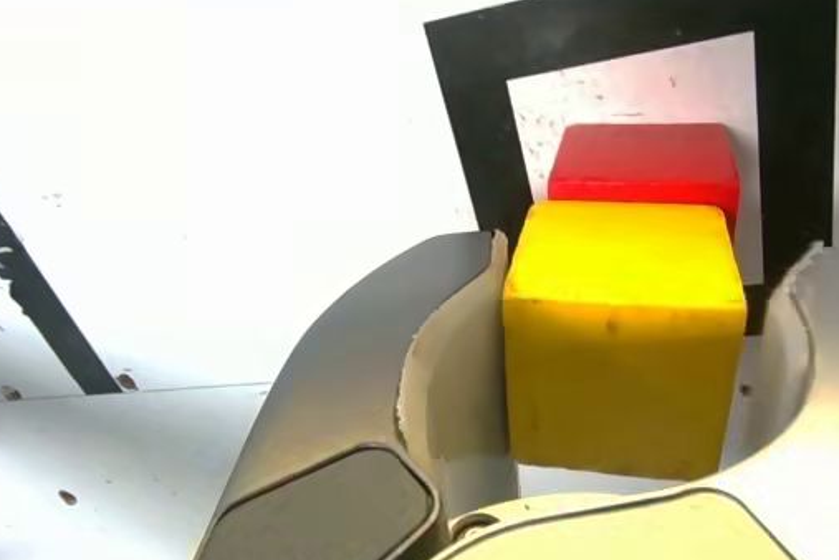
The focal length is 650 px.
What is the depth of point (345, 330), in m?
0.093
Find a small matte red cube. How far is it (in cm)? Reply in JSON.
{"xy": [616, 163], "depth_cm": 14.7}
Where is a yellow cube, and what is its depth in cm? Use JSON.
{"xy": [624, 312], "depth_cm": 10.8}
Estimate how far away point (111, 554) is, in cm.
33.7
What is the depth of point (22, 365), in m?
0.268
